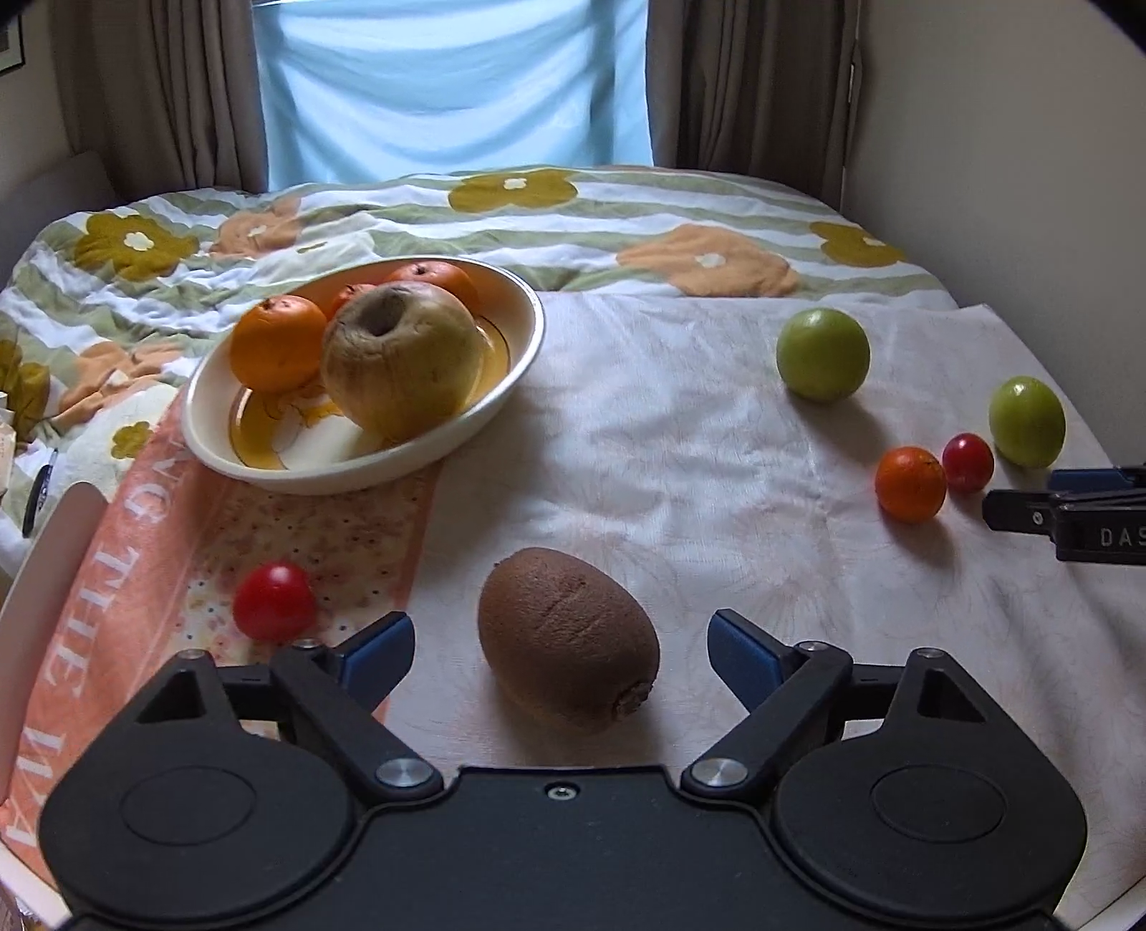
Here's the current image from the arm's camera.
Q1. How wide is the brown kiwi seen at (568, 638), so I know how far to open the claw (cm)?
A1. 5.9 centimetres

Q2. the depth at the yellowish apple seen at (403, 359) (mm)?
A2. 198 millimetres

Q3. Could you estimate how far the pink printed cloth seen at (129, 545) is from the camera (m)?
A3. 0.201 metres

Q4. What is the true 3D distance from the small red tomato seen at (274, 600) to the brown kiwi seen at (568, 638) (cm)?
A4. 10.8 centimetres

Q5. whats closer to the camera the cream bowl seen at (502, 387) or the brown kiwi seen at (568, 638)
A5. the brown kiwi

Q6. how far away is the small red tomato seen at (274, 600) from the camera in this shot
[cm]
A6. 17.1 centimetres

